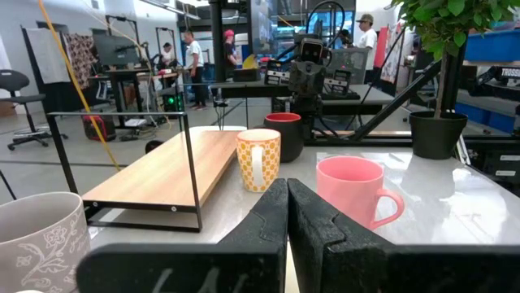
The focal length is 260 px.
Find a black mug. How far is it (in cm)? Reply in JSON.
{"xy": [284, 122], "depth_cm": 60.1}
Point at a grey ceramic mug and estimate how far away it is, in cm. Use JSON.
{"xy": [44, 232], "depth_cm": 26.1}
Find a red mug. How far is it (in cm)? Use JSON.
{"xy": [353, 194], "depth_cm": 33.1}
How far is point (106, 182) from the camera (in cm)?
46.1
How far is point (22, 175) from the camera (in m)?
2.56
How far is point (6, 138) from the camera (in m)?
3.53
